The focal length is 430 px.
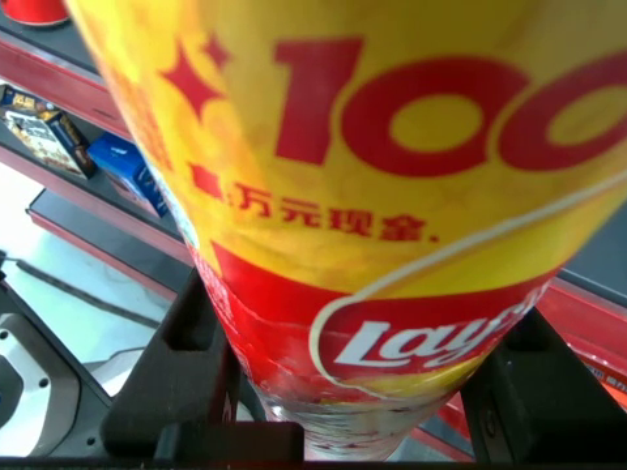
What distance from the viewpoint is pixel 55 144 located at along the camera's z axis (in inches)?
27.43

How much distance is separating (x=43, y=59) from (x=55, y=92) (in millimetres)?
29

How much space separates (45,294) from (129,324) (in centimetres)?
27.7

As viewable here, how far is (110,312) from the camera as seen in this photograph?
4.020 feet

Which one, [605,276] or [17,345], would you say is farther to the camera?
[17,345]

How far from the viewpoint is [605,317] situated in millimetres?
233

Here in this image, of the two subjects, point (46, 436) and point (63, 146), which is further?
point (63, 146)

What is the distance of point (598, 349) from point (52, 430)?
1.325 feet

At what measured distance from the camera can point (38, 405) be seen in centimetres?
34.7

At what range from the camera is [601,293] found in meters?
0.236

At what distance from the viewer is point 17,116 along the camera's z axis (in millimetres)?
663

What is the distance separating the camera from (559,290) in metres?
0.240

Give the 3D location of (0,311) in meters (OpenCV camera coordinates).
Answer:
(-0.287, 0.070, 0.390)

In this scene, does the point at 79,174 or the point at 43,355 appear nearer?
the point at 43,355

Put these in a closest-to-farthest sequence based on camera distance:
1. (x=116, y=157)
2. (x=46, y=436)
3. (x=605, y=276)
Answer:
(x=605, y=276), (x=46, y=436), (x=116, y=157)

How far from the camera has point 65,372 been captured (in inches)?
14.48

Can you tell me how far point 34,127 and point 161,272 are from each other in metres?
0.542

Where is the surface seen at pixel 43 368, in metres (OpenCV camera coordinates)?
(-0.227, 0.113, 0.357)

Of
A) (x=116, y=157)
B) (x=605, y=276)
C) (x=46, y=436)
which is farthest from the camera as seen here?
(x=116, y=157)

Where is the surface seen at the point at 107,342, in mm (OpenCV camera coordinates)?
(-577, 303, 1196)

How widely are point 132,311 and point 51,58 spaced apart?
0.983 m

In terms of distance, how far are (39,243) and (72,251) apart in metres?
0.109

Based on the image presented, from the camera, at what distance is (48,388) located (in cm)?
35.1
